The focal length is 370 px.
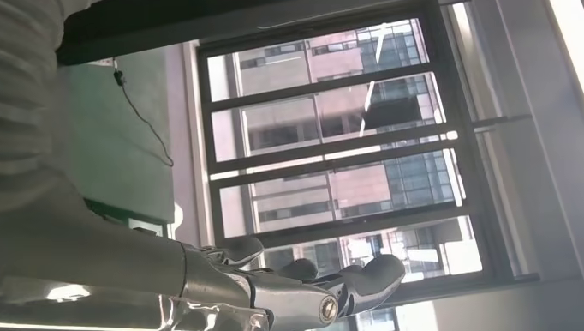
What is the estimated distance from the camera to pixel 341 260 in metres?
2.394

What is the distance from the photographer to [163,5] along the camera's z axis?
44.4 centimetres

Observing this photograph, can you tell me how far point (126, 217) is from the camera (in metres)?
0.581

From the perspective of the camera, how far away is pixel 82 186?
482 mm

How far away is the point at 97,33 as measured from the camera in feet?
1.462

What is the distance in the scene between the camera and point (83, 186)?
48.5 cm
